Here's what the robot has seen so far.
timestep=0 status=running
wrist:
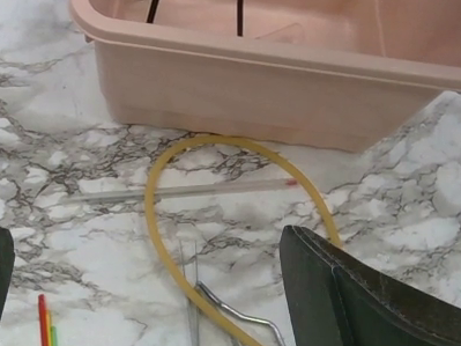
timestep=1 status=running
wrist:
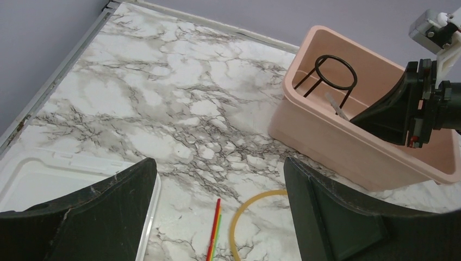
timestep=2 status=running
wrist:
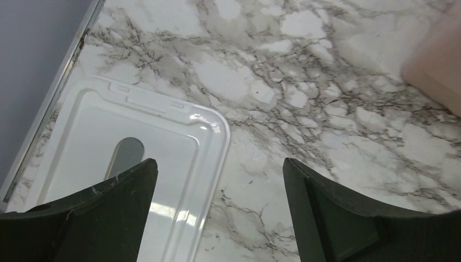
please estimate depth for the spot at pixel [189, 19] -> ~31.2cm
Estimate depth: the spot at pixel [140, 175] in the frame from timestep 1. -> ~12.0cm
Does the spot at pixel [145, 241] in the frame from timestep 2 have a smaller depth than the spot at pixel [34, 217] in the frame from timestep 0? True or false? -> true
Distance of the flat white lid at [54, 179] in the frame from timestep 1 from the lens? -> ~33.2cm
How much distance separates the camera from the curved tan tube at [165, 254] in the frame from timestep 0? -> ~37.8cm
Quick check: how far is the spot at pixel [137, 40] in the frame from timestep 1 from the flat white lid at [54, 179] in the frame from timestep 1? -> ~33.1cm
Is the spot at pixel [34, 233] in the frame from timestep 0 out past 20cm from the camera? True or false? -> true
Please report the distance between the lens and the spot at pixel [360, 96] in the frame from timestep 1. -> ~50.8cm
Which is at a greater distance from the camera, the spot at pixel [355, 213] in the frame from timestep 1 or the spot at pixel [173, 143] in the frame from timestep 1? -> the spot at pixel [173, 143] in the frame from timestep 1
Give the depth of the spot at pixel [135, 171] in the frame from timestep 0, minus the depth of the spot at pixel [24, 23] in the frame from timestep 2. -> 13.5cm
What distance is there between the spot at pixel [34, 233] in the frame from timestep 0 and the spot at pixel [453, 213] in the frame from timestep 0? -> ~36.6cm
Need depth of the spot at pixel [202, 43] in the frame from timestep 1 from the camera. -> ~56.1cm
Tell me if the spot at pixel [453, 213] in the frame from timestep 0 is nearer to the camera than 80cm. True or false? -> true
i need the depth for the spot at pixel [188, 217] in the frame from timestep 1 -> ~36.0cm
